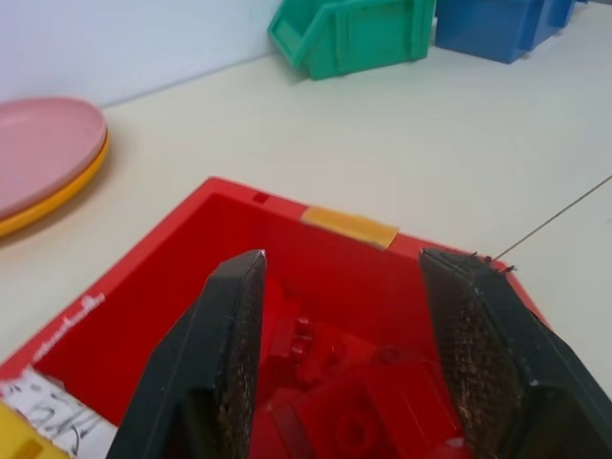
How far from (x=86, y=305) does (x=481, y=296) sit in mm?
143

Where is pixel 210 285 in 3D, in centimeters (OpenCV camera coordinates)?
(-1.8, 1.1, 7.6)

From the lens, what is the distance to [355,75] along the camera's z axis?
1.648 feet

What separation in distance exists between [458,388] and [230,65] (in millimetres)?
554

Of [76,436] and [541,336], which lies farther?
[76,436]

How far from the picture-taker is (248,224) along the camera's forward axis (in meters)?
0.198

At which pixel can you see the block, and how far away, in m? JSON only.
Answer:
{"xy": [366, 413], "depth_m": 0.149}

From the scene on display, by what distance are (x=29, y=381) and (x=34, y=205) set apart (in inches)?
9.05

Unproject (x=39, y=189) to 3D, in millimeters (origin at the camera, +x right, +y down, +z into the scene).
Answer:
(-208, -31, 311)

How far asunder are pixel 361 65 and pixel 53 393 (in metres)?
0.478

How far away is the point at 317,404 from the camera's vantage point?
0.162m

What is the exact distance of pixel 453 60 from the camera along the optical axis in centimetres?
51.6

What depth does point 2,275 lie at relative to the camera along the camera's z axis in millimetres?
287

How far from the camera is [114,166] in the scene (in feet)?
1.243

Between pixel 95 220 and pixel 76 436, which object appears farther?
pixel 95 220

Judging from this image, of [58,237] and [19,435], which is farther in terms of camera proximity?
[58,237]

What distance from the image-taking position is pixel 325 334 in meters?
0.213

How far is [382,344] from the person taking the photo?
20.2 centimetres
